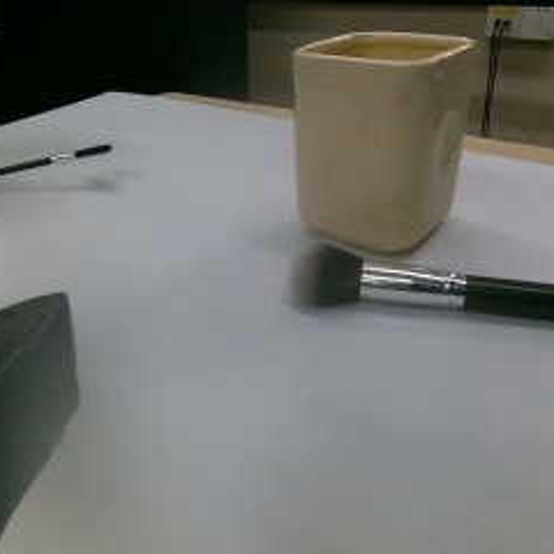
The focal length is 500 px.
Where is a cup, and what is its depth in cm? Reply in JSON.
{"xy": [382, 81], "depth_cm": 23.9}
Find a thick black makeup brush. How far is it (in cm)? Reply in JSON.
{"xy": [335, 278], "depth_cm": 24.9}
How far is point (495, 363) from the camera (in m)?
0.22
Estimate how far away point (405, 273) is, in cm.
24.9
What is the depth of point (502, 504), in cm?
16.4
